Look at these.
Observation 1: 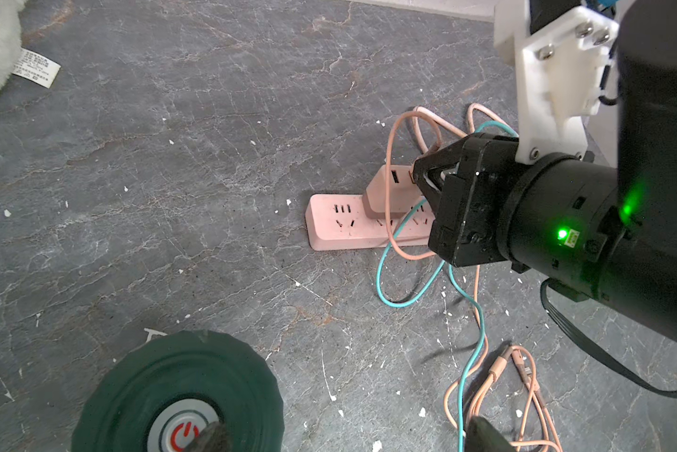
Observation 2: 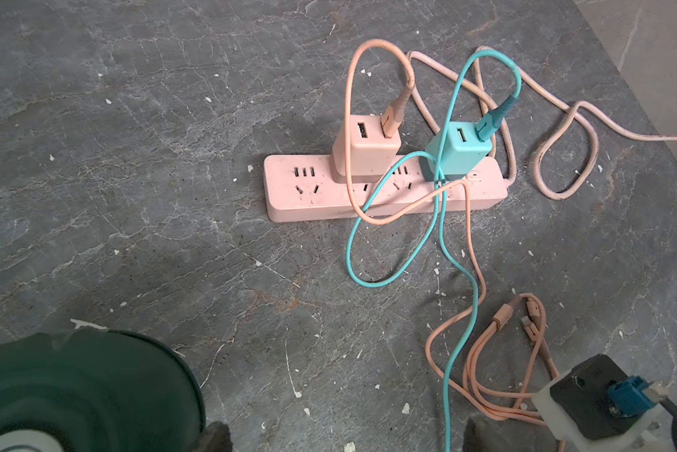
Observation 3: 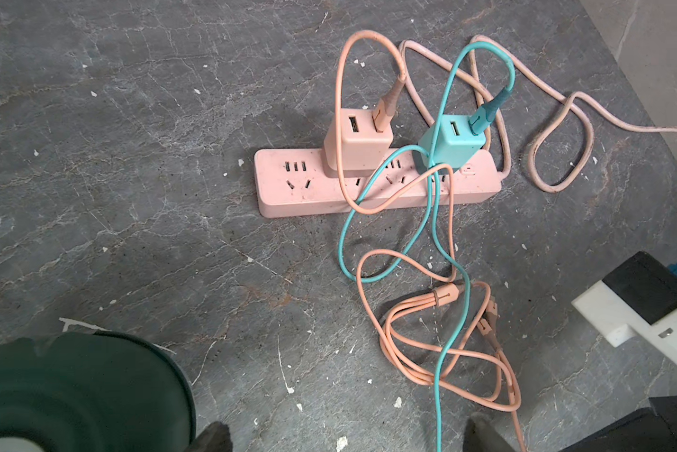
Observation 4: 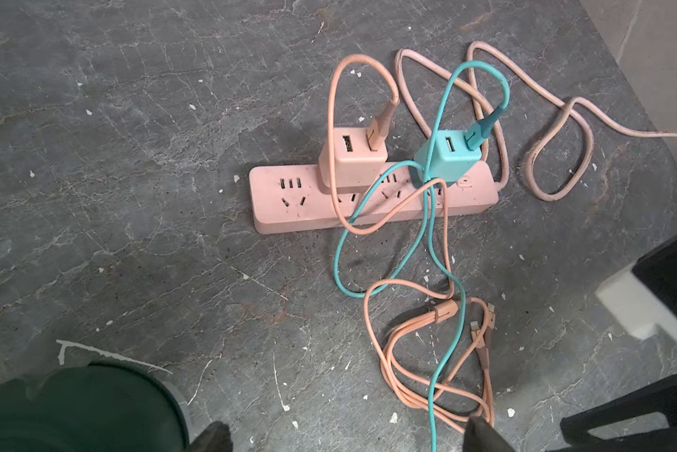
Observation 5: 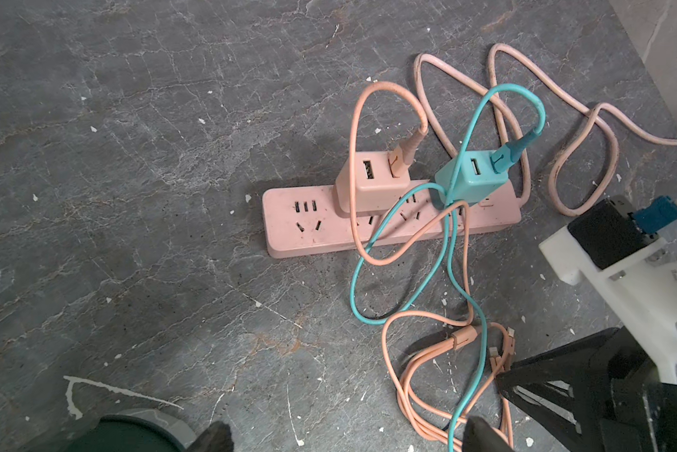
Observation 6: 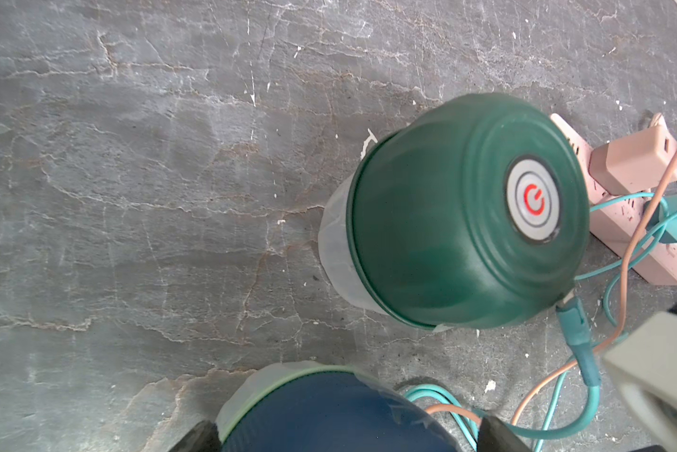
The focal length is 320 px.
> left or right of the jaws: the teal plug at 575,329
right
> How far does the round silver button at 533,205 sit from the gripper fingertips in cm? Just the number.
9.2
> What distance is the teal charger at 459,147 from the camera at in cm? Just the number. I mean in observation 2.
24.5
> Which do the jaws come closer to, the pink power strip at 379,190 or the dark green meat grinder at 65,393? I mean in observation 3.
dark green meat grinder
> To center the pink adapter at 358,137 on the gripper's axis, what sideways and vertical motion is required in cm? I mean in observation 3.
0.8 to the right and 6.1 up
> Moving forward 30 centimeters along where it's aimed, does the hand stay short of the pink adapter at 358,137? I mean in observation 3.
no
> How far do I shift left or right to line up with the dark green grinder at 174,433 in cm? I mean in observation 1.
6.7 to the left
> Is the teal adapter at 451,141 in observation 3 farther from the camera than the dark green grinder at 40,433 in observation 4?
yes
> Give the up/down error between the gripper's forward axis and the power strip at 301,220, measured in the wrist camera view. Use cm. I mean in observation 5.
0.9 up
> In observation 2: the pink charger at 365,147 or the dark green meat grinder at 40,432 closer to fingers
dark green meat grinder
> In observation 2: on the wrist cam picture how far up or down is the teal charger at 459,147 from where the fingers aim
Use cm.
5.0 up
